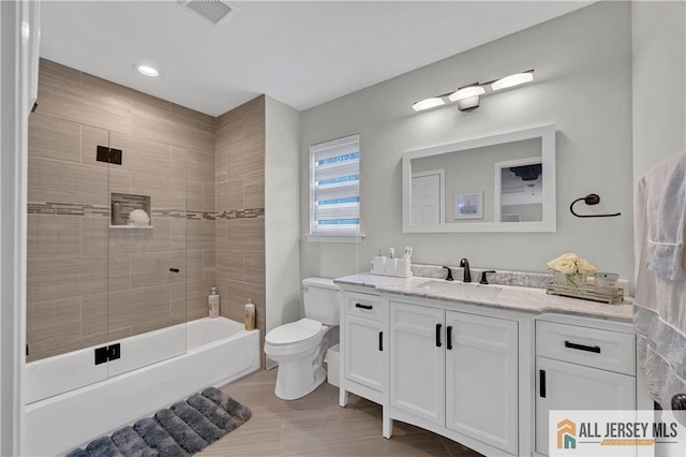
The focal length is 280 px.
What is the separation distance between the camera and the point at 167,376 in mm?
2109

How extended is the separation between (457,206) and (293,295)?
72.1 inches

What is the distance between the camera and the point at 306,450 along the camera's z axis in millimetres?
1715

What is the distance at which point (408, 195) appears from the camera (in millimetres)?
2309

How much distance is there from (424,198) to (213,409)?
7.35 ft

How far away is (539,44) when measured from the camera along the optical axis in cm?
180

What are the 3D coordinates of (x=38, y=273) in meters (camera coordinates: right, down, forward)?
(-2.23, 0.32, 2.07)

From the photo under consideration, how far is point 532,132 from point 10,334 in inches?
89.1

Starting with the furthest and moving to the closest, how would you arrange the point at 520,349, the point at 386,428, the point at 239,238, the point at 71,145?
1. the point at 239,238
2. the point at 71,145
3. the point at 386,428
4. the point at 520,349

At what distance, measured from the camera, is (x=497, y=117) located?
1.93 meters

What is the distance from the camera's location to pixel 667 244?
3.08ft

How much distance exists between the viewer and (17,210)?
327 mm

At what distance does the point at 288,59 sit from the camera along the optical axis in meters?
2.19

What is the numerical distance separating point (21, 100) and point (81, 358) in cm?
277

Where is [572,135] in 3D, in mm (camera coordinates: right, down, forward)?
(1375, -554, 1699)

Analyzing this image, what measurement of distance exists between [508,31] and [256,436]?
123 inches

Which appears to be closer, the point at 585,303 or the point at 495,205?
the point at 585,303

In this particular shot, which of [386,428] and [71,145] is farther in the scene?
[71,145]

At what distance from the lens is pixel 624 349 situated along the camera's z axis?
1.20 meters

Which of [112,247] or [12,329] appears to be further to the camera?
[112,247]

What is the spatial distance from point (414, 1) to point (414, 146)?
0.93 meters

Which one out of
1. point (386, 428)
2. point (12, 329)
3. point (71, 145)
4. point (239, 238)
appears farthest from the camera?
point (239, 238)

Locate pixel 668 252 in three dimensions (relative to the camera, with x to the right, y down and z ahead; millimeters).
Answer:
(1067, 79, 932)
